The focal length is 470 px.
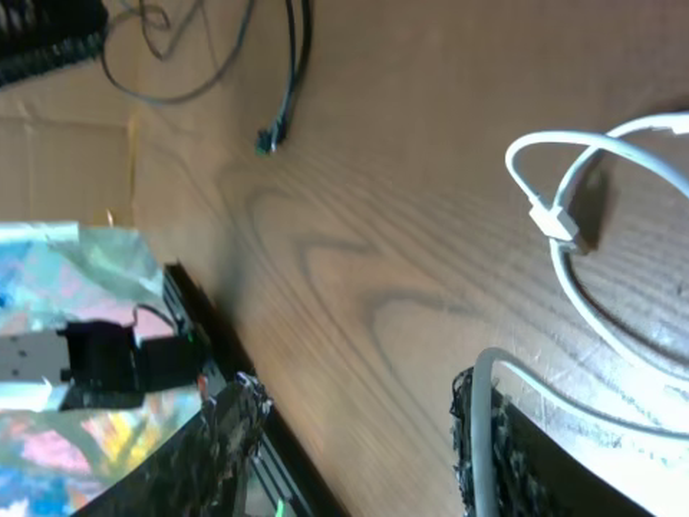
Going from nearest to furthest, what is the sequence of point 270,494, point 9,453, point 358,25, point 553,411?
point 553,411 < point 358,25 < point 270,494 < point 9,453

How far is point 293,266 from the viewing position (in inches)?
15.32

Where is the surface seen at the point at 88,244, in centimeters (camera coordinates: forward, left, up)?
(98.0, 54.4, 2.9)

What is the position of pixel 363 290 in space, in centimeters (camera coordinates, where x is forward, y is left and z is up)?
(30.8, -1.3, -2.1)

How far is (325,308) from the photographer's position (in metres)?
0.35

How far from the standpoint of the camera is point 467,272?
234mm

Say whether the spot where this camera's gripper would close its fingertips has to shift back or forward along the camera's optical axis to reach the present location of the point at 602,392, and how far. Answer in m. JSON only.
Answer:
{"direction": "forward", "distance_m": 0.085}

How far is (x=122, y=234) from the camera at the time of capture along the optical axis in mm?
1011

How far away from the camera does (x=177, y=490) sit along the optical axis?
6.0 cm

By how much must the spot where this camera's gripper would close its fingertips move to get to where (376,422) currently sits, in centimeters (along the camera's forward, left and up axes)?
(20.9, -2.2, -7.3)

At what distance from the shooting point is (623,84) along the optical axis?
168 mm

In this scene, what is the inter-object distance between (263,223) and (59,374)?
9.38 inches

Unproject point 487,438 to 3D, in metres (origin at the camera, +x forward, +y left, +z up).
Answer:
(0.073, -0.022, -0.028)

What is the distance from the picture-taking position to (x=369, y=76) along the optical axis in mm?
291

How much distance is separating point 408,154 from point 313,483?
10.71 inches

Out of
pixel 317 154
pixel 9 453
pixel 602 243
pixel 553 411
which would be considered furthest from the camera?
pixel 9 453

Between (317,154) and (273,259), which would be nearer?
(317,154)

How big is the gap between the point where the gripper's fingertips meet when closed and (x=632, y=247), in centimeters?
13.4

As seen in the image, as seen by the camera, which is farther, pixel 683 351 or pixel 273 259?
pixel 273 259

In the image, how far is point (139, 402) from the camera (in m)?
0.47

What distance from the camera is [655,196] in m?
0.16

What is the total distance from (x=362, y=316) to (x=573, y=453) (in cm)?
15.1

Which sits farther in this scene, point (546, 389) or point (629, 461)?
point (546, 389)

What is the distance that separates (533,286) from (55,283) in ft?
3.40

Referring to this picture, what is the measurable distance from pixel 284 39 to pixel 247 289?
0.24 metres

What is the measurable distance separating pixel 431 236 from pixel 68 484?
47.25 inches

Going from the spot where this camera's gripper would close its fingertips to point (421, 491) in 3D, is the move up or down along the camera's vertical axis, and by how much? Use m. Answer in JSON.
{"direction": "down", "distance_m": 0.102}
